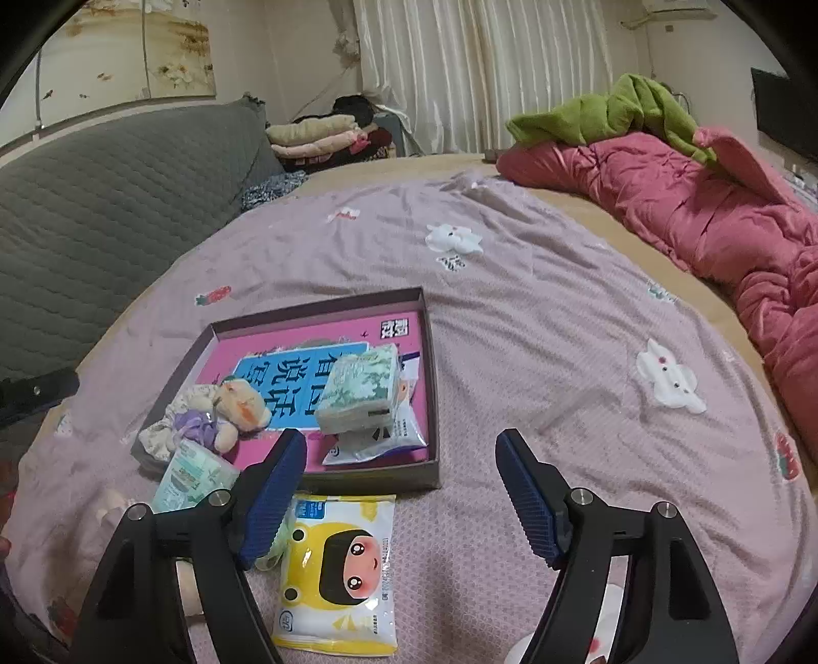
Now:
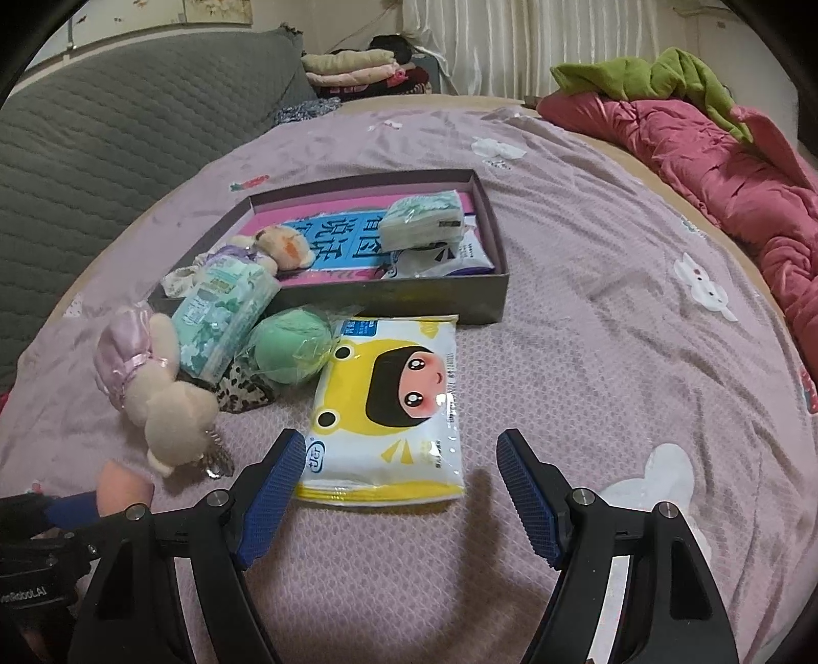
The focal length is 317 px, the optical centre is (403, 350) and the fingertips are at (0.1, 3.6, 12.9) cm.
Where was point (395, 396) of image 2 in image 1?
[340, 579]
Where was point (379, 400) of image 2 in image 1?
[328, 581]
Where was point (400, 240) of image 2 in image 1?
[335, 426]
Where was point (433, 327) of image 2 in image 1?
[373, 508]
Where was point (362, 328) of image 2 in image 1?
[313, 510]
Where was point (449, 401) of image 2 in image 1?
[383, 584]
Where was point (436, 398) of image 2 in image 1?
[372, 582]
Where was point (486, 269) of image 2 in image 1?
[420, 447]
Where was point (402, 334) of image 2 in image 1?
[346, 517]
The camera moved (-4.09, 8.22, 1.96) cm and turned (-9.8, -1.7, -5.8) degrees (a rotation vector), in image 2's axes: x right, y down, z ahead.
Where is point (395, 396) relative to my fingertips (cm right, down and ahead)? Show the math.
Same point in image 1: (340, 579)
Lens distortion: too large to triangulate
Estimated depth: about 15.1 cm
Right of the camera = (x - centre x) * depth / focal length = (395 - 403) * 15.1 / 317 = -0.4 cm
Down from the camera = (y - centre y) * depth / focal length = (396 - 350) * 15.1 / 317 = 2.2 cm
From the fingertips = (right, down, depth) - fingertips = (-0.4, 2.2, 15.1) - (0.1, 3.6, 12.9) = (-0.5, -1.4, 2.2) cm
Between the fingers? no
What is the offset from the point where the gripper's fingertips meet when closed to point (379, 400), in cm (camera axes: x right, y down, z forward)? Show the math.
Same point in image 1: (328, 581)
Lens distortion: too large to triangulate
Estimated depth: about 15.1 cm
Right of the camera = (x - centre x) * depth / focal length = (379 - 403) * 15.1 / 317 = -1.1 cm
Down from the camera = (y - centre y) * depth / focal length = (400 - 350) * 15.1 / 317 = 2.4 cm
From the fingertips = (right, down, depth) - fingertips = (-1.1, 2.4, 15.1) - (0.1, 3.6, 12.9) = (-1.2, -1.2, 2.2) cm
Between the fingers? no
